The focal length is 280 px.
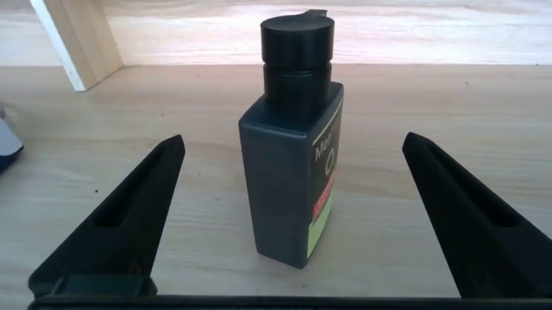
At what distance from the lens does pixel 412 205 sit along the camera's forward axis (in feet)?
0.699

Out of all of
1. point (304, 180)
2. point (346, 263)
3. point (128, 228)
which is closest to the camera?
point (128, 228)

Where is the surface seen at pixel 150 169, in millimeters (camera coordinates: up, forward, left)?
(-4, 96, 43)

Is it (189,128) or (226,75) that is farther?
(226,75)

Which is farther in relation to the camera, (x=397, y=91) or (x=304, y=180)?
(x=397, y=91)

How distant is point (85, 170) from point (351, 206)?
0.792ft

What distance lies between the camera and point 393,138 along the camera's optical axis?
0.283 metres

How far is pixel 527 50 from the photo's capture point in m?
0.401

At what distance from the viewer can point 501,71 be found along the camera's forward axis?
39.9 cm

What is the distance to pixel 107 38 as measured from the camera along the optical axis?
1.509 feet

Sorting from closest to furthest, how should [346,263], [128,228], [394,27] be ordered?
[128,228]
[346,263]
[394,27]

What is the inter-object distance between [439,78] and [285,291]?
36.7 cm

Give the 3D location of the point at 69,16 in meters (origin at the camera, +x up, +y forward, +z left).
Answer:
(0.199, 0.396, 0.291)

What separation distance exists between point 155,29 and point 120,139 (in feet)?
0.778

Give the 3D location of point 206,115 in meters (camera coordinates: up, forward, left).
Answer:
(0.048, 0.327, 0.080)

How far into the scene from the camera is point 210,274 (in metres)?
0.170

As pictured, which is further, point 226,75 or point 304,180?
point 226,75

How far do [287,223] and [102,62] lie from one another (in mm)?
454

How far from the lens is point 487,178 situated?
9.23 inches

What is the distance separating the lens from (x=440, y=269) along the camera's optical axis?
17.2 cm

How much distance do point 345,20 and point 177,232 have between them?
1.192ft

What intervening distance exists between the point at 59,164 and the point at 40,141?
0.225 ft

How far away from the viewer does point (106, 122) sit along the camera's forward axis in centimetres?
33.6
